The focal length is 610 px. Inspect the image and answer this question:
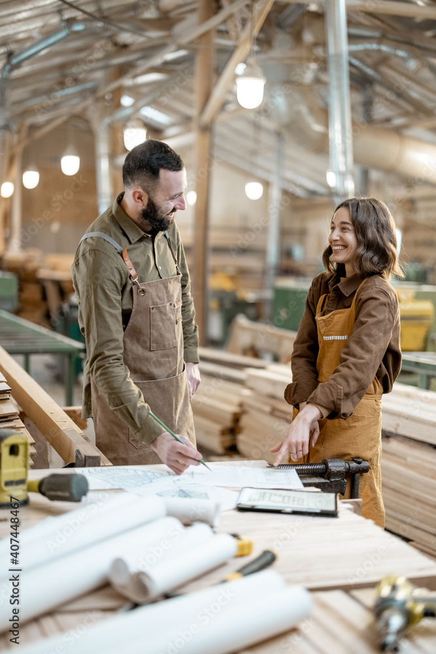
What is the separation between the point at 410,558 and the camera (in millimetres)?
1445

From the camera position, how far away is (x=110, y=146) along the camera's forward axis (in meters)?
12.6

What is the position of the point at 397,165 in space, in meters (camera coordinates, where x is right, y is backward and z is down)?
(2.81, -9.57, -2.53)

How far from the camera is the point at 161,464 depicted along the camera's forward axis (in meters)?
2.34

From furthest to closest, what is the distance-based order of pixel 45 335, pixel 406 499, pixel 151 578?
pixel 45 335 > pixel 406 499 > pixel 151 578

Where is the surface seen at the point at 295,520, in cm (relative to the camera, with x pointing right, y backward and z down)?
(21, -163, 52)

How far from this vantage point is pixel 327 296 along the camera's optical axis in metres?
2.54

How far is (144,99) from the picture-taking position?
1194 centimetres

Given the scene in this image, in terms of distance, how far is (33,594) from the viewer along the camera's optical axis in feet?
3.75

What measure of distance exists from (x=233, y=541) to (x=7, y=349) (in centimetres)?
433

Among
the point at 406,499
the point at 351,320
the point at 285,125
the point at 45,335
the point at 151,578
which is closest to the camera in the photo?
the point at 151,578

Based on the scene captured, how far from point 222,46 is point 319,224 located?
37.5ft

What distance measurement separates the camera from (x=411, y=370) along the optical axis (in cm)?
474

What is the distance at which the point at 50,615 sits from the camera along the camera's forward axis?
3.91 feet

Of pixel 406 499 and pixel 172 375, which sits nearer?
pixel 172 375

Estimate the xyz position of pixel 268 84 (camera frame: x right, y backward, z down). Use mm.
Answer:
(750, -9008, -3572)

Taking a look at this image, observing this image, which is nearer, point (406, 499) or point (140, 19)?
point (406, 499)

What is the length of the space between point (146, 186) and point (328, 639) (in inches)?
66.1

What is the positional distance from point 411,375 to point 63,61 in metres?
8.10

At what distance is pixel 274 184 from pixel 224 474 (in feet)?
45.2

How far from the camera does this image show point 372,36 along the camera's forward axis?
852 cm

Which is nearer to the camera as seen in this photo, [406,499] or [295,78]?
[406,499]

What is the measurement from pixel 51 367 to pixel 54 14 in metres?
4.96
